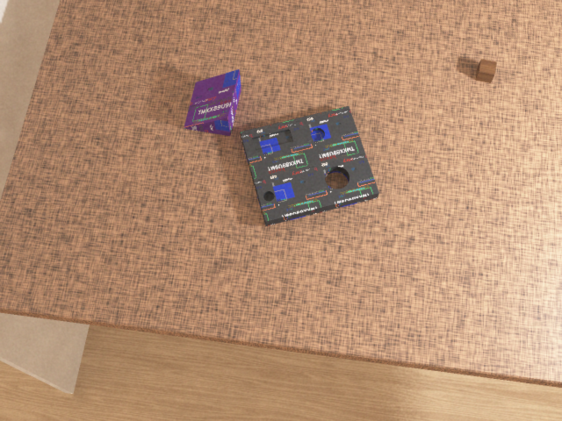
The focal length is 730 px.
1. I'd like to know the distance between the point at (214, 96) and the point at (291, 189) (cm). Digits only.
17.5
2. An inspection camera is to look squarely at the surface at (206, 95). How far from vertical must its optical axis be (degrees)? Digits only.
39
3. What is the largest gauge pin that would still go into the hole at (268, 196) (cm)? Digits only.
1.5
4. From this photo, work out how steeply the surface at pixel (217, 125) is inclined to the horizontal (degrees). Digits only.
90
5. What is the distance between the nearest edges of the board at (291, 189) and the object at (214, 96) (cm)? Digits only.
1.5
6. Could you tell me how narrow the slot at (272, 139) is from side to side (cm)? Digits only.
2.0
